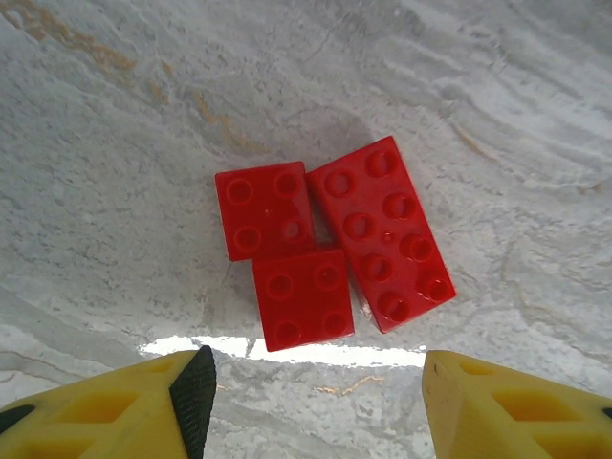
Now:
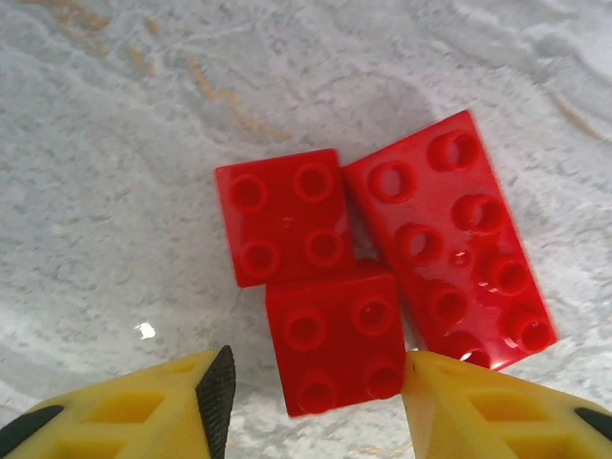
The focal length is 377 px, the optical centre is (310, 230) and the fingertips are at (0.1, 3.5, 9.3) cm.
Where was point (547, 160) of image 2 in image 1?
[451, 171]
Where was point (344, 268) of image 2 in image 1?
[308, 245]
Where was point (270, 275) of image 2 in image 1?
[255, 252]
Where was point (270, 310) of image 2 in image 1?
[255, 277]
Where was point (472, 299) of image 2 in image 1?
[396, 265]
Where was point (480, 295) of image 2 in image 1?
[401, 262]
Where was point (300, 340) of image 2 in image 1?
[276, 298]
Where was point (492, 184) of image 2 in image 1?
[409, 186]
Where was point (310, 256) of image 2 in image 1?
[284, 237]
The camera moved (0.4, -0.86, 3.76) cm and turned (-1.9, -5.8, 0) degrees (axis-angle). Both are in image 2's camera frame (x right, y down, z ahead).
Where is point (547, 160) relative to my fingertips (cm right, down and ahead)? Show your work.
Same point in image 1: (451, 171)
Lens distortion: small
Corrected for the turn = (451, 171) rotated by (1.9, 5.8, 0) degrees = (497, 155)
Disparity in x = 497 - 547 = -50 px
Pixels from centre = 497 - 310 = 187 px
Depth = (focal length × move right - pixels from centre × move ahead) / disparity = (377 × 0.4 - 187 × 3.76) / (-50) = (150.8 - 703.12) / (-50) = -552.32 / (-50) = 11.0 cm
Right of the camera = (x - centre x) × depth / focal length = (547 - 310) × 11.0 / 377 = 6.9 cm
Down from the camera = (y - centre y) × depth / focal length = (160 - 230) × 11.0 / 377 = -2.0 cm
From the fingertips = (right, down, depth) - fingertips = (6.9, -2.0, 11.0) - (0.1, 3.5, 9.3) = (6.8, -5.5, 1.7) cm
Would the fingertips close on that exact spot? no
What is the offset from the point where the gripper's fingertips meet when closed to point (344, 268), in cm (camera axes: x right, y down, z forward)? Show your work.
Same point in image 1: (308, 245)
Lens distortion: small
Corrected for the turn = (308, 245) rotated by (1.9, 5.8, 0) degrees = (346, 233)
Disparity in y = 233 - 268 = -35 px
Pixels from centre = 233 - 230 = 3 px
Depth = (focal length × move down - pixels from centre × move ahead) / disparity = (377 × (-0.86) - 3 × 3.76) / (-35) = (-324.22 - 11.28) / (-35) = -335.5 / (-35) = 9.6 cm
Right of the camera = (x - centre x) × depth / focal length = (344 - 310) × 9.6 / 377 = 0.9 cm
Down from the camera = (y - centre y) × depth / focal length = (268 - 230) × 9.6 / 377 = 1.0 cm
From the fingertips = (right, down, depth) - fingertips = (0.9, 1.0, 9.6) - (0.1, 3.5, 9.3) = (0.8, -2.5, 0.3) cm
Would the fingertips close on that exact spot? no
